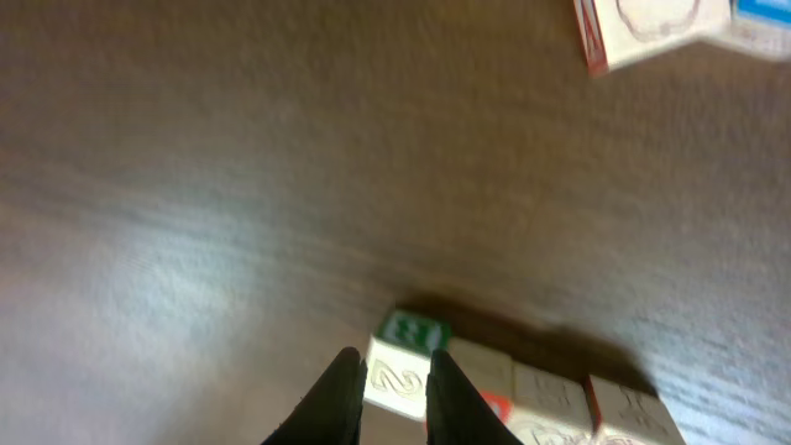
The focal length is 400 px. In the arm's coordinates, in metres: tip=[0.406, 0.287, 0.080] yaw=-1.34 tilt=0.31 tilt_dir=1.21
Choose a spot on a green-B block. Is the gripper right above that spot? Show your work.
Green-B block: pixel (410, 331)
Spot straight below the gripper: (444, 252)
Offset right in the picture ≈ -0.011 m
Offset up in the picture ≈ -0.033 m
Picture right, in the arm's axes = (cos(yaw), sin(yaw)) = (cos(-1.34), sin(-1.34)) = (0.229, -0.973)
Picture up, in the arm's axes = (-sin(yaw), cos(yaw)) = (0.973, 0.229)
Move = offset right * picture right + offset up * picture up = -0.011 * (0.229, -0.973) + (-0.033) * (0.973, 0.229) = (-0.035, 0.003) m
Target = tip + move = (0.406, 0.287) + (-0.035, 0.003) = (0.371, 0.290) m
Length of the move = sqrt((-0.035)^2 + 0.003^2) = 0.035 m
Lined up (within 0.02 m)? 0.035 >= 0.02, so no
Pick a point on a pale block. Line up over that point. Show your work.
Pale block: pixel (550, 420)
Spot straight below the gripper: (444, 252)
Offset right in the picture ≈ 0.047 m
Offset up in the picture ≈ -0.053 m
Picture right, in the arm's axes = (cos(yaw), sin(yaw)) = (cos(-1.34), sin(-1.34)) = (0.229, -0.973)
Picture up, in the arm's axes = (-sin(yaw), cos(yaw)) = (0.973, 0.229)
Move = offset right * picture right + offset up * picture up = 0.047 * (0.229, -0.973) + (-0.053) * (0.973, 0.229) = (-0.041, -0.058) m
Target = tip + move = (0.406, 0.287) + (-0.041, -0.058) = (0.365, 0.229) m
Length of the move = sqrt((-0.041)^2 + (-0.058)^2) = 0.071 m
Lined up already (within 0.02 m)? 0.071 >= 0.02, so no
